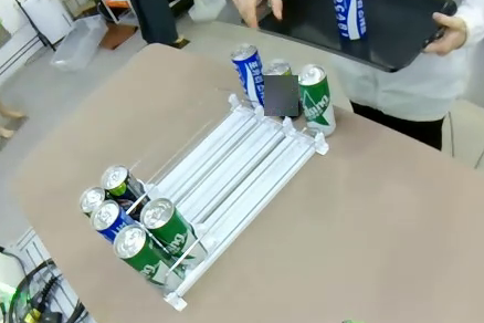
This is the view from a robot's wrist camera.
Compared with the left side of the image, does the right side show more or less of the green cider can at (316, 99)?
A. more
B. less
A.
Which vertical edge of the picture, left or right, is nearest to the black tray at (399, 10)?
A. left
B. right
B.
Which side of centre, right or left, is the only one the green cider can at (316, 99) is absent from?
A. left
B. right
A.
